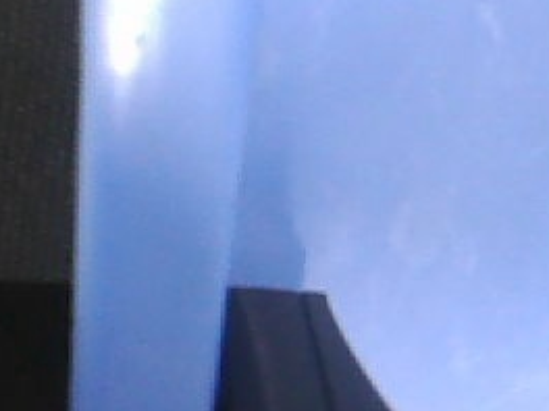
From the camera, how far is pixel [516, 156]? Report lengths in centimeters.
13.4 cm
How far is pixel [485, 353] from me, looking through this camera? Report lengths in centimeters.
14.5 cm
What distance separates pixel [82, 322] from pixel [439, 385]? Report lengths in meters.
0.074 m
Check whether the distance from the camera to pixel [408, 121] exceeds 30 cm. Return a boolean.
false
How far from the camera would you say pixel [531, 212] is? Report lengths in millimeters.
138 mm
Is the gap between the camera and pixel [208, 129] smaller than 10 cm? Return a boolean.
true
